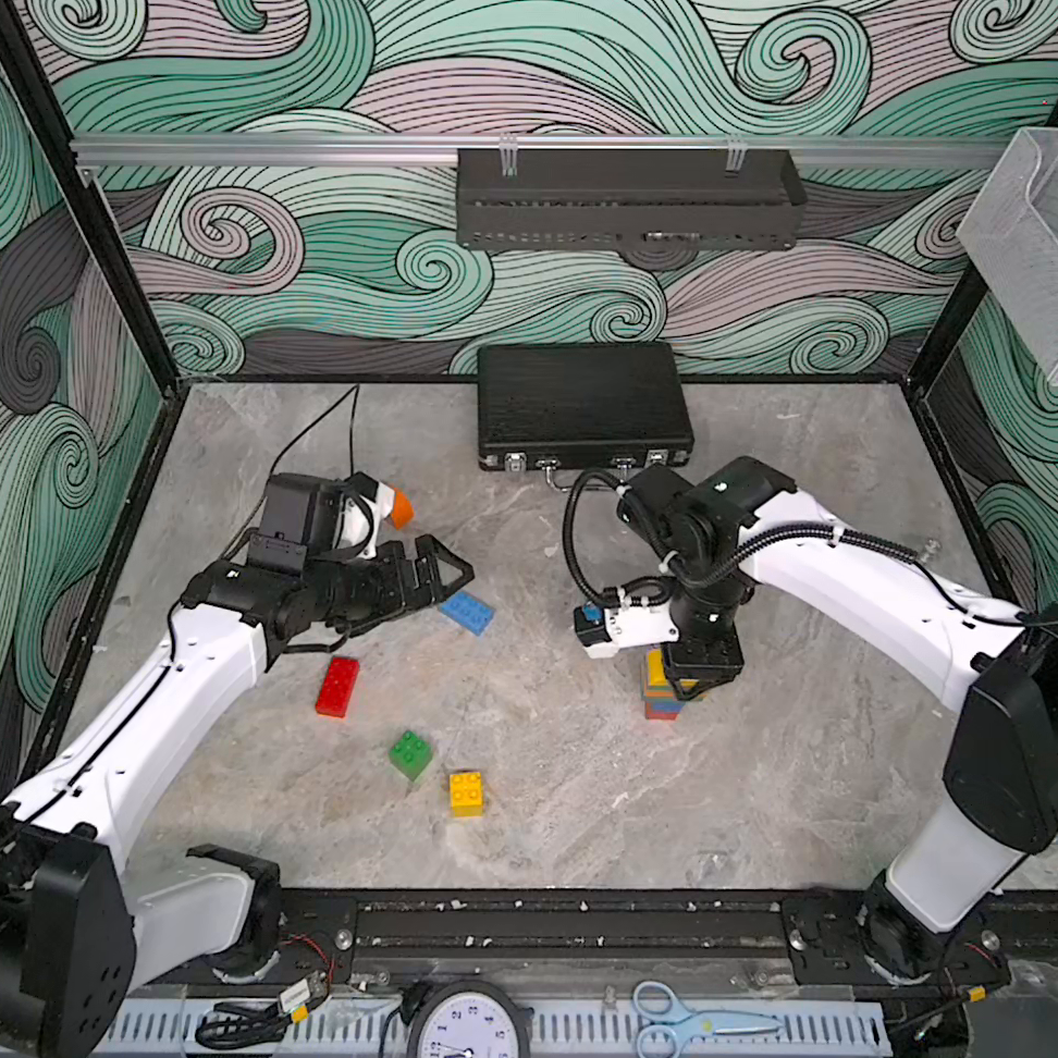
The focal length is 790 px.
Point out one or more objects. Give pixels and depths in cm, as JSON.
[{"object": "yellow square lego brick", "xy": [466, 790], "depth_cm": 80.7}, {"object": "black hard case", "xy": [536, 404], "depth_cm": 112.6}, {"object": "black base rail", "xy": [711, 919], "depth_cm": 76.9}, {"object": "white perforated cable strip", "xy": [591, 1026], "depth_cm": 71.1}, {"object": "white analog clock", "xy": [469, 1043], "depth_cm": 67.9}, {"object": "red long lego brick", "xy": [342, 674], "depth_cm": 90.9}]
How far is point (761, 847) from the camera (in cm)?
80.8
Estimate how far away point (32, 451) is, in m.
0.937
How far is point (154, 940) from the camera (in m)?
0.516
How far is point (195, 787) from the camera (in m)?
0.849
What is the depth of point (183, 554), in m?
1.030
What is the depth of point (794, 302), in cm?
118.6
